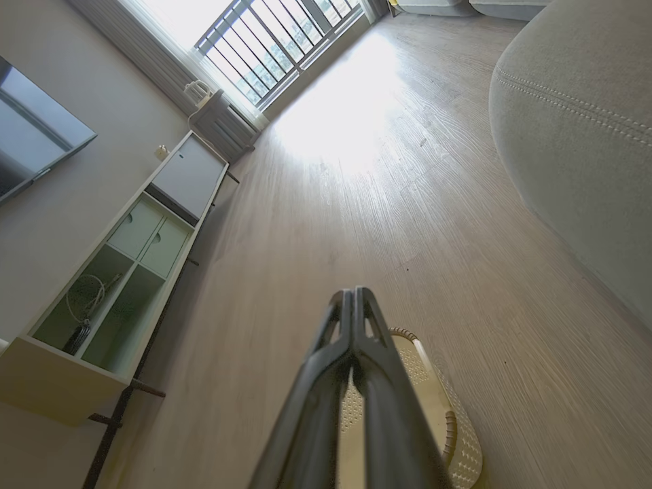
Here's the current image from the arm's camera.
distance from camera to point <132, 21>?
275 centimeters.
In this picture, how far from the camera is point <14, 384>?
111 centimeters.
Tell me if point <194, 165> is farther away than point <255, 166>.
No.
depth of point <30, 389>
113 centimeters.
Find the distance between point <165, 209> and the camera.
183 centimeters.
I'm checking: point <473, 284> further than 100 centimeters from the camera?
No.
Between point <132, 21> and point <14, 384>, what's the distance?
284 centimeters.
